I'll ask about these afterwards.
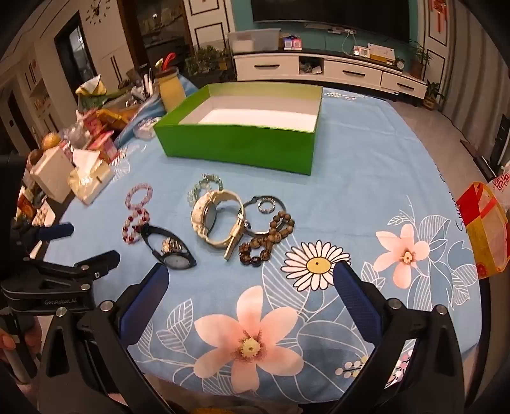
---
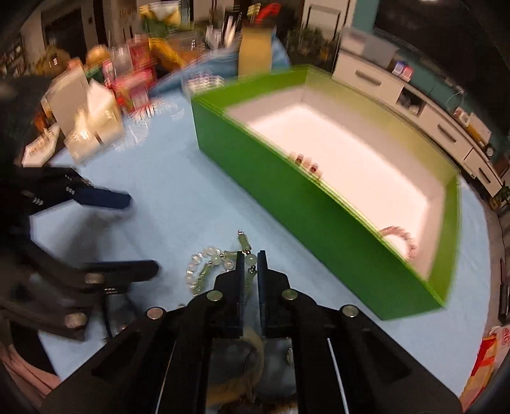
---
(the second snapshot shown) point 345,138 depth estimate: 26 cm.
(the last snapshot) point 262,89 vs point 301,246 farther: Point 262,89.
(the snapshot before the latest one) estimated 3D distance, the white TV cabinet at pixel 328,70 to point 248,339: 200 cm.
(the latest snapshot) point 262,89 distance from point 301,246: 20 cm.
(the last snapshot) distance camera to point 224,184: 20 cm.
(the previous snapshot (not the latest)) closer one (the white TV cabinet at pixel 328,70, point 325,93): Point 325,93.
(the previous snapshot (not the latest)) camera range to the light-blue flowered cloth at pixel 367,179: 26 cm.
